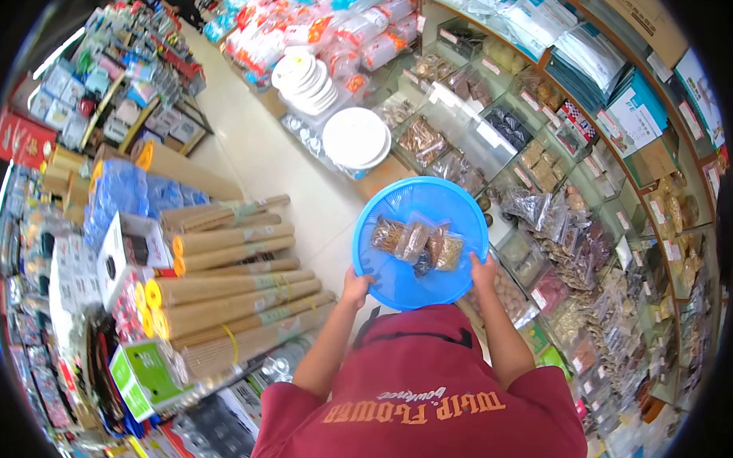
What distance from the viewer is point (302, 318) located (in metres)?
1.10

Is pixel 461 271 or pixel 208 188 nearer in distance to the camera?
pixel 461 271

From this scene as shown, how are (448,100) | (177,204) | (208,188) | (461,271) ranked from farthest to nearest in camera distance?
(208,188) → (177,204) → (448,100) → (461,271)

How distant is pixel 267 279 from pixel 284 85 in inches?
31.96

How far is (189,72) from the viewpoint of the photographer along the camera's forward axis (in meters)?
2.09

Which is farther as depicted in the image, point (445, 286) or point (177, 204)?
point (177, 204)

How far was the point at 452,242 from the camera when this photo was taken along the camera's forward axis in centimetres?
65.4

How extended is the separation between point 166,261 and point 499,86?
1562 mm

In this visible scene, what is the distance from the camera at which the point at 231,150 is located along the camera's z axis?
2.06 meters

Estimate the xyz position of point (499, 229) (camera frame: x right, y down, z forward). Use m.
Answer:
(0.536, 0.001, 0.885)

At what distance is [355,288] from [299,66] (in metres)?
0.72

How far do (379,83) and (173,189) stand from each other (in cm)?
116.6

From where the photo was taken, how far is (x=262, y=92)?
2.868 ft

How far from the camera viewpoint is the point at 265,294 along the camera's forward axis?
0.93 m

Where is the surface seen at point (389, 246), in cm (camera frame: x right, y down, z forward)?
(6.4, 4.7, 68.2)

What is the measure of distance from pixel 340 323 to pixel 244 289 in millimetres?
504

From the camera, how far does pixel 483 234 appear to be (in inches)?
23.27

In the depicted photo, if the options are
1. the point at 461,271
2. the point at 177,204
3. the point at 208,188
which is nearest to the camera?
the point at 461,271

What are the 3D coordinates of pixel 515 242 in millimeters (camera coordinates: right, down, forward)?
(550, 47, 785)

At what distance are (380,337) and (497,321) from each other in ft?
0.85

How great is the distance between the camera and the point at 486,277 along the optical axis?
0.56 m

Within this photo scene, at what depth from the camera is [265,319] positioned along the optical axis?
879mm
